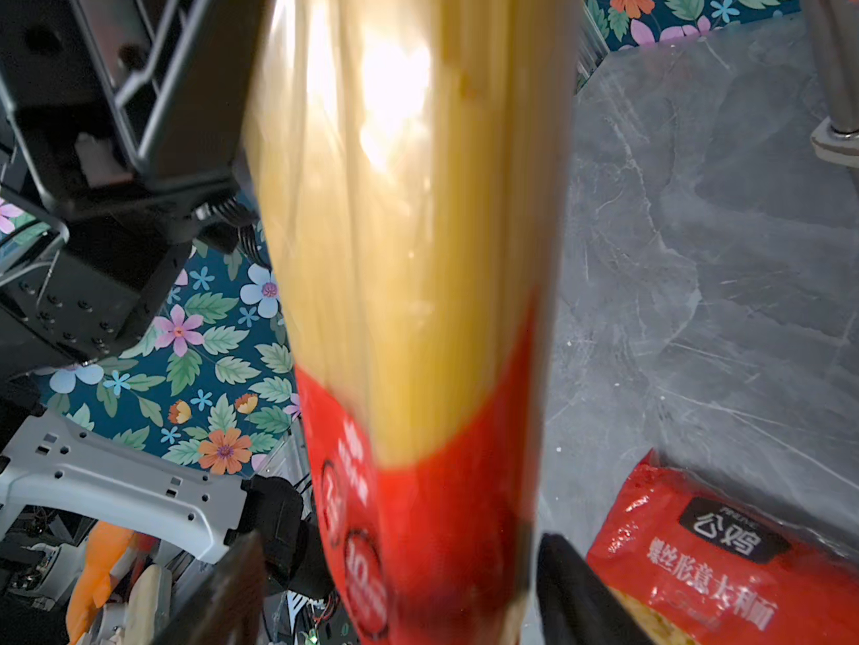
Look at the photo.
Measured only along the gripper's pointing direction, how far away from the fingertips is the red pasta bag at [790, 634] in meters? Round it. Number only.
0.06
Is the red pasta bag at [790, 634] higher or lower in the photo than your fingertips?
lower
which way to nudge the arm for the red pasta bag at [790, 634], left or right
right
